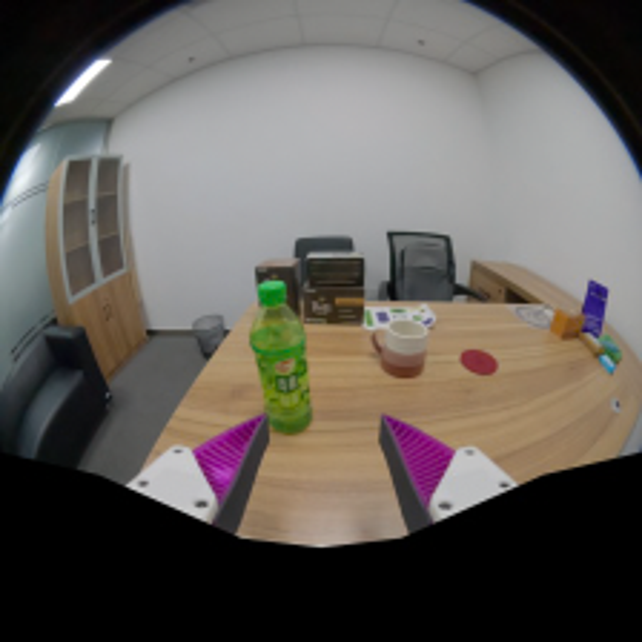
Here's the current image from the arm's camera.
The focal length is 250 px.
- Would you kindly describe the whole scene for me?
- This is an office with white walls, where a wooden table holds a bottle of green drink, a two-tone mug, a red round coaster, some boxes and other small items. Office chairs stand behind the table, and a wooden cabinet with glass doors, a dark armchair and a waste bin are on the left. Two gripper fingers with magenta pads reach in from the bottom of the view.
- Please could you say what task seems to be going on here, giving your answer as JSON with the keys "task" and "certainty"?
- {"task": "a gripper is positioned over a table, possibly to pick up or move an object", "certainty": "low"}
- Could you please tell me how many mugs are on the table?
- There is one mug on the table.
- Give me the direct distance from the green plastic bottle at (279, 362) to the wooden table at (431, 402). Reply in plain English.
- The wooden table at (431, 402) lies at a distance from the green plastic bottle at (279, 362) of about 248 millimetres.
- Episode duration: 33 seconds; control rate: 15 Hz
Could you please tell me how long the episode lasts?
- The episode lasts 33 seconds.
